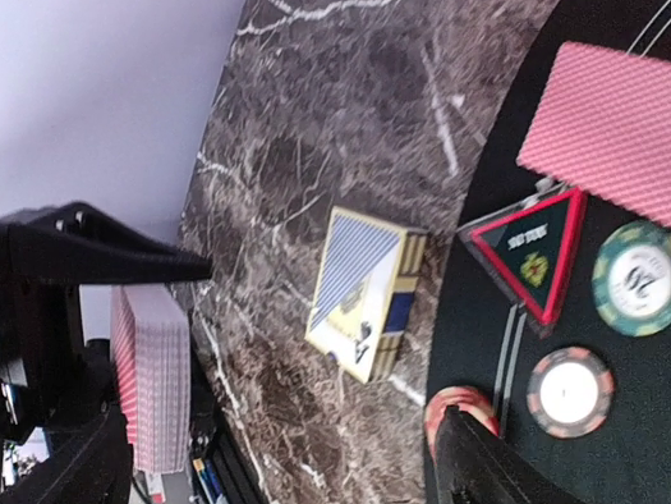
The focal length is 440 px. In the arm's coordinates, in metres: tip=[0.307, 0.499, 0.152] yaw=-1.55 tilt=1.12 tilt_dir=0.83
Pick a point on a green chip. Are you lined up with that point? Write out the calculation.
Green chip: pixel (642, 274)
Where the gripper would land if lowered vertically: (532, 371)
Offset right in the picture ≈ 0.055 m
Offset up in the picture ≈ 0.036 m
Picture right, in the arm's axes = (cos(yaw), sin(yaw)) = (cos(-1.55), sin(-1.55)) = (0.021, -1.000)
Picture up, in the arm's axes = (-sin(yaw), cos(yaw)) = (1.000, 0.021)
Move = offset right × picture right + offset up × picture up = 0.055 × (0.021, -1.000) + 0.036 × (1.000, 0.021) = (0.037, -0.054) m
New position = tip + move = (0.307, 0.499) + (0.037, -0.054) = (0.344, 0.445) m
Distance to move = √(0.037² + (-0.054)²) = 0.065 m
Lined up (within 0.02 m)? 0.065 ≥ 0.02, so no
